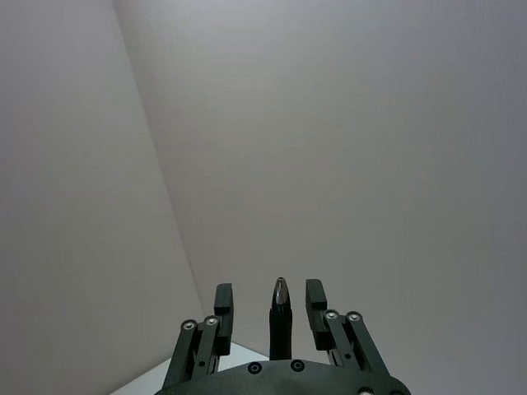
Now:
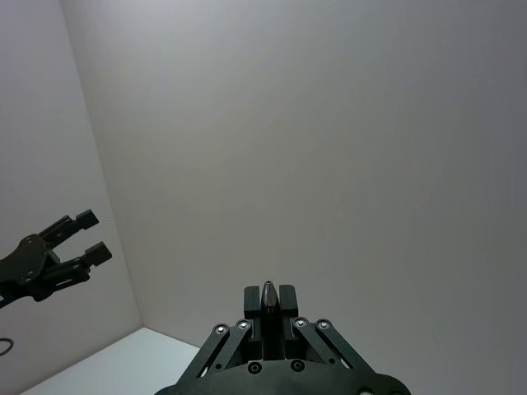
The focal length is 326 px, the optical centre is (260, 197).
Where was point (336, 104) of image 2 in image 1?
[460, 54]
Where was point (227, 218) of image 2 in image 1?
[305, 214]
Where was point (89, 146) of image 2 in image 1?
[147, 146]
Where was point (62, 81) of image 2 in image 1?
[117, 82]
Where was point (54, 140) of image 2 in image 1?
[113, 143]
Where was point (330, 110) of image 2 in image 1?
[450, 65]
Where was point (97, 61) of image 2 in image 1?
[151, 57]
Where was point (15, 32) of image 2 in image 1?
[72, 37]
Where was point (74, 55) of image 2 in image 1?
[128, 55]
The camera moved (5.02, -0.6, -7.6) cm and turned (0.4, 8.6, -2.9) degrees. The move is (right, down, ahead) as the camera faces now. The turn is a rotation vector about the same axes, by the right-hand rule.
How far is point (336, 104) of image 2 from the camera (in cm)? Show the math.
In image 1: (460, 54)
Lens distortion: small
Without the rotation = (460, 54) rotated by (-0.4, -8.6, 2.9) degrees = (404, 76)
Parallax in x = 404 - 336 = 68 px
Pixels from centre = 404 - 260 = 144 px
Depth = (focal length * move right - pixels from centre * move ahead) / parallax = (326 * 5.02 - 144 * (-7.6)) / 68 = (1636.52 - (-1094.4)) / 68 = 2730.92 / 68 = 40.2 cm
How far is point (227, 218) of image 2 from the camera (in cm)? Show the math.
In image 1: (305, 214)
Lens distortion: small
Without the rotation = (305, 214) rotated by (-0.4, -8.6, 2.9) degrees = (255, 217)
Parallax in x = 255 - 227 = 28 px
Pixels from centre = 255 - 260 = -5 px
Depth = (focal length * move right - pixels from centre * move ahead) / parallax = (326 * 5.02 - (-5) * (-7.6)) / 28 = (1636.52 - 38) / 28 = 1598.52 / 28 = 57.1 cm
